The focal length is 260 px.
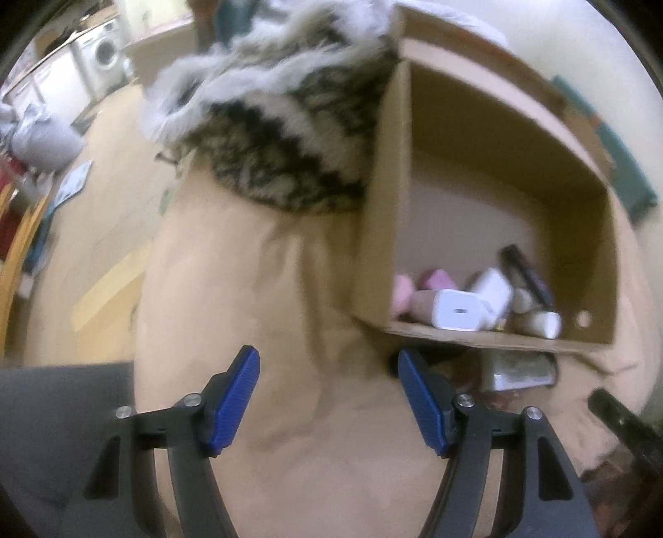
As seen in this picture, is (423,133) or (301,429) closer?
(301,429)

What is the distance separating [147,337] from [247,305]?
3.79 inches

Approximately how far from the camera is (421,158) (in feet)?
0.743

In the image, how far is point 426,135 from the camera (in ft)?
0.666

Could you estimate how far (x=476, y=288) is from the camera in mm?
206

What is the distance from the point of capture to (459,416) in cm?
6.7

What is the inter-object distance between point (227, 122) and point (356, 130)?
0.386 feet

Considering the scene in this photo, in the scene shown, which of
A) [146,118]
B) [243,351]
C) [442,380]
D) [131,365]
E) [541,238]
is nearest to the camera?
[442,380]

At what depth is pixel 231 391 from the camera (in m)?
0.082

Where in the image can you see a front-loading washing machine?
(106, 52)

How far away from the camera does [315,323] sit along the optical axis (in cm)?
19.3

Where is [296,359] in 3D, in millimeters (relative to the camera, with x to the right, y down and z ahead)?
(-23, 58, 182)

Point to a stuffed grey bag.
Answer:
[42,141]

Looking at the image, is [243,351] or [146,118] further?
[146,118]

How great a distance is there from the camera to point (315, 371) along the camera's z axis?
0.180m

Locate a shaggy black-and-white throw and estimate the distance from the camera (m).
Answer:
[286, 137], 0.185 m

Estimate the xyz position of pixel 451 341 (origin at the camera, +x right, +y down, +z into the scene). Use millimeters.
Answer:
(61, 30, 114)

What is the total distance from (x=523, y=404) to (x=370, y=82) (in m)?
0.355

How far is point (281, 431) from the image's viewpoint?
0.160 m

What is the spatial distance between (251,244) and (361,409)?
0.531 feet
